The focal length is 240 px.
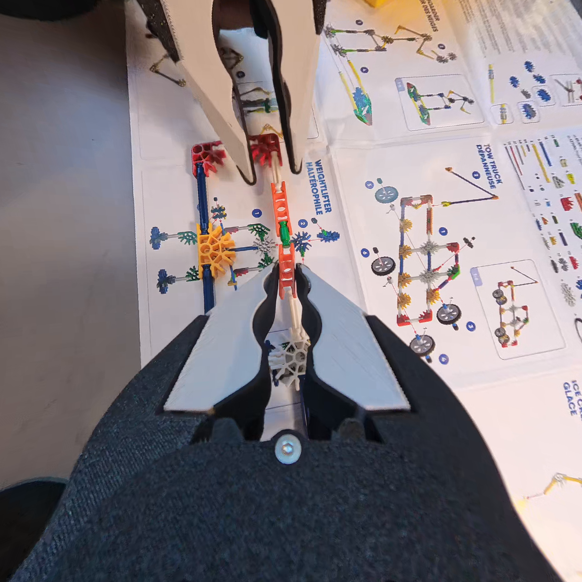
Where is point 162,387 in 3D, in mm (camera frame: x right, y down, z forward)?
(-36, 27, 68)

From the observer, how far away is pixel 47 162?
0.17 meters

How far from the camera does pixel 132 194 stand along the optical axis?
16.9cm

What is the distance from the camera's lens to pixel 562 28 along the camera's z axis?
23.8cm

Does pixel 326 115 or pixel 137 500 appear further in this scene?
pixel 326 115

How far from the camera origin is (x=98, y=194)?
0.549 feet

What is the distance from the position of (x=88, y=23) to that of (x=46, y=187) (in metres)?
0.15

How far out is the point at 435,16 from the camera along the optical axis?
228 mm

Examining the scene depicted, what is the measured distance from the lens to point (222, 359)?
0.08 metres

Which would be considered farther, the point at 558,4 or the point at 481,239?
the point at 558,4

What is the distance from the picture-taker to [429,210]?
18.6cm

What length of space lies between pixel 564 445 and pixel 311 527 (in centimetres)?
21.2

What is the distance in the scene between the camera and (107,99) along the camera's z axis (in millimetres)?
183

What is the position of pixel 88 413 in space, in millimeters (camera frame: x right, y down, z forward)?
(-116, 70, 139)

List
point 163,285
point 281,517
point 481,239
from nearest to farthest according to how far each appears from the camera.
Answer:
1. point 281,517
2. point 163,285
3. point 481,239

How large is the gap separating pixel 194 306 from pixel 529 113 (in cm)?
32.1

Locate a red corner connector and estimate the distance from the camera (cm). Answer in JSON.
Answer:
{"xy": [206, 156], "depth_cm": 17.8}

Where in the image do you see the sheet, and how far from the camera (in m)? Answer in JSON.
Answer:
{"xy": [388, 224], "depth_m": 0.181}

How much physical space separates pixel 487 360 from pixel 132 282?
9.43 inches

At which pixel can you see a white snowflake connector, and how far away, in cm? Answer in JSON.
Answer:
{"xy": [291, 359], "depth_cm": 15.6}
